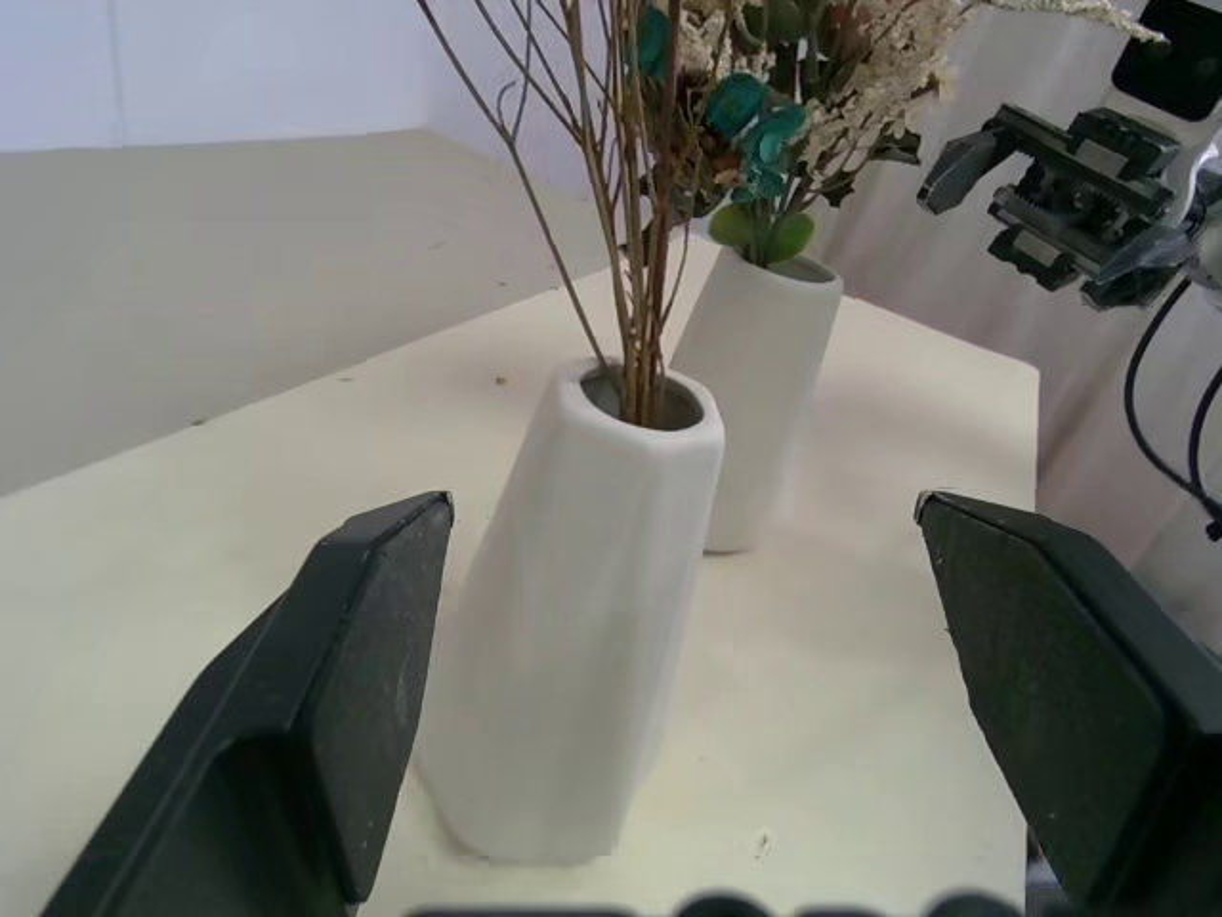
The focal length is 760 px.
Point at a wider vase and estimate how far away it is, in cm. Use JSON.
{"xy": [558, 640], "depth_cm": 18.5}
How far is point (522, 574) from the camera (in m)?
0.183
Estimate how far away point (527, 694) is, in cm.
19.4
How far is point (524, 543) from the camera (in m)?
0.181
